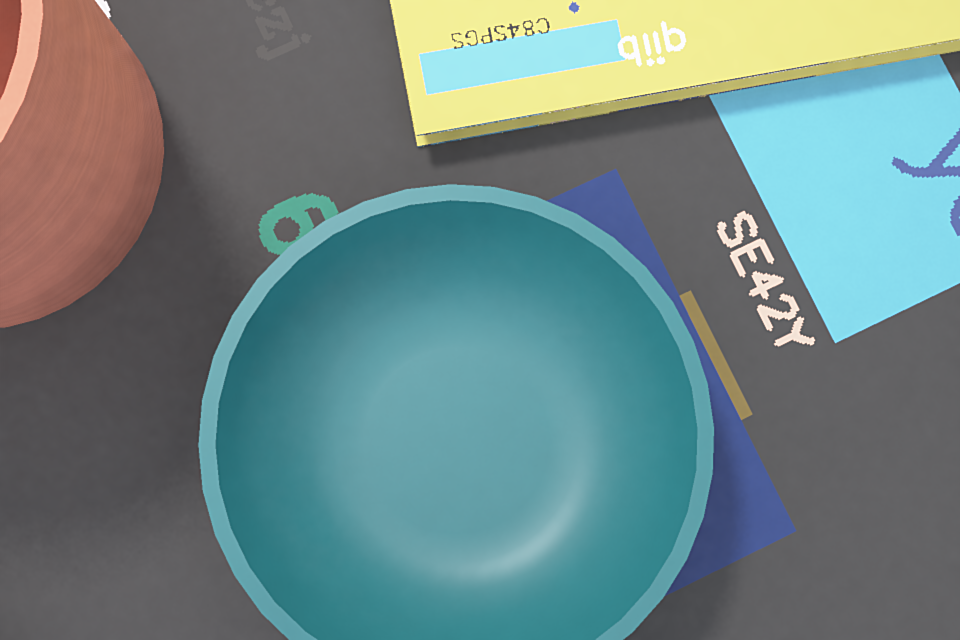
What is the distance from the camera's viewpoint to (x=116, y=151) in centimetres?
22.1

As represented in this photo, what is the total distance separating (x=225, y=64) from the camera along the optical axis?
0.257 metres

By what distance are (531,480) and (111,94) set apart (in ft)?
0.350

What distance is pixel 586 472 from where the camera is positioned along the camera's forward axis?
0.797ft

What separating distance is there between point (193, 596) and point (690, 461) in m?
0.101

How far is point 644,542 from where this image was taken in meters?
0.229

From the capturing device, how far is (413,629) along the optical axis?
0.755 feet

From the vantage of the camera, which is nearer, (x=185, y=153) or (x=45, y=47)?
(x=45, y=47)

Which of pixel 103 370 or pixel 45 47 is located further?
pixel 103 370

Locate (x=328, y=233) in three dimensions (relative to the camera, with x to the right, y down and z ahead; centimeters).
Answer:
(-2.8, -1.6, 22.7)

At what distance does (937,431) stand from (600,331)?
0.241ft

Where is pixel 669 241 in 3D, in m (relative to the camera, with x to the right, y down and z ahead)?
(0.039, -0.016, 0.254)

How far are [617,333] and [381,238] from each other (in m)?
0.049

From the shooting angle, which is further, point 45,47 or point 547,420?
point 547,420

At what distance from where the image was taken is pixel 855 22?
25.1cm

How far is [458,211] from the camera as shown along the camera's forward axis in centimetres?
23.1

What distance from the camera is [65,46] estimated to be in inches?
7.43

